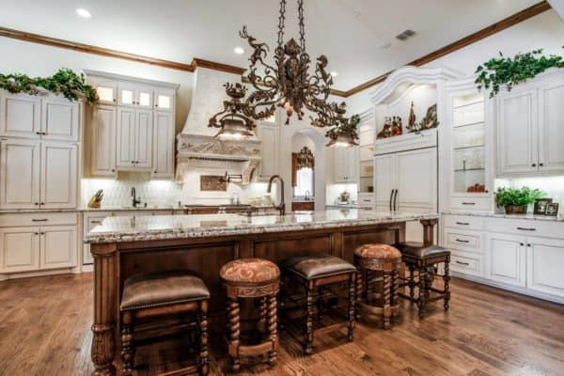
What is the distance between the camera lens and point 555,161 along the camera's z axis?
11.2 ft

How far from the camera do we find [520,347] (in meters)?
2.27

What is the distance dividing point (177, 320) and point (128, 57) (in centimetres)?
468

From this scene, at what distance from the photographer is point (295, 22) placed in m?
4.13

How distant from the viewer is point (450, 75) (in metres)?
4.36

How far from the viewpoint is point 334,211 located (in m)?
3.40

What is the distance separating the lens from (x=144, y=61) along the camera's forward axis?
517cm

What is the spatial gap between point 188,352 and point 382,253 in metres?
1.74

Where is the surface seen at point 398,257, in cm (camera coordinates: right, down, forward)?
(101, 60, 255)

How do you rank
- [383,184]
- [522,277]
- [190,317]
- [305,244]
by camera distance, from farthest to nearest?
[383,184]
[522,277]
[305,244]
[190,317]

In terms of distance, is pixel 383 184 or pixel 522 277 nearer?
pixel 522 277

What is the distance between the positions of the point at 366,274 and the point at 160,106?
4.16 metres

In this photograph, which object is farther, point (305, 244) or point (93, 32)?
point (93, 32)

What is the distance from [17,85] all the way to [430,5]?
5.56m

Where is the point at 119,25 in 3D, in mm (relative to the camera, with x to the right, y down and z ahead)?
(-2343, -2343, 4234)

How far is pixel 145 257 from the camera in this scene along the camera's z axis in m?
2.12

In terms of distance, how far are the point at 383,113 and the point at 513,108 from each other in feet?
6.70

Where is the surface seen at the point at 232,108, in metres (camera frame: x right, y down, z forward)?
(-0.46, -0.73, 2.70)

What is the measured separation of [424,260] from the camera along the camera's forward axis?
2.84m

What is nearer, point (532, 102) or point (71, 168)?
point (532, 102)

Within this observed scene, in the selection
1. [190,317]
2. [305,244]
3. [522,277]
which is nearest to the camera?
[190,317]

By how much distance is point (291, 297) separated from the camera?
8.72 ft

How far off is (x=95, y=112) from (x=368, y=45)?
177 inches
